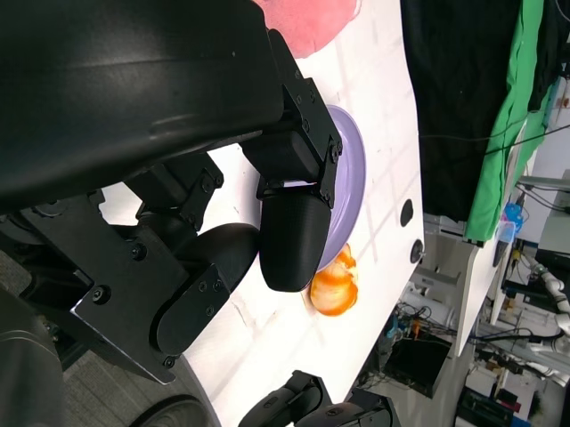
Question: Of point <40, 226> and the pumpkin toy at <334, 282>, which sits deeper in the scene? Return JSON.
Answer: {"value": "pumpkin toy at <334, 282>"}

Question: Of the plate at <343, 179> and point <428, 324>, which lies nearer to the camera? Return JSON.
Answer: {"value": "plate at <343, 179>"}

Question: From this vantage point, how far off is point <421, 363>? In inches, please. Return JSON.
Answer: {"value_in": 100}

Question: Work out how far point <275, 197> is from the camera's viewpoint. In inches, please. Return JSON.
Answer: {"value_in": 5}

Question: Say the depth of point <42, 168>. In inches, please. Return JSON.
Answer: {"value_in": 2}

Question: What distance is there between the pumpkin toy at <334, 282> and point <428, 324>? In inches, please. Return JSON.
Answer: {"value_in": 95}

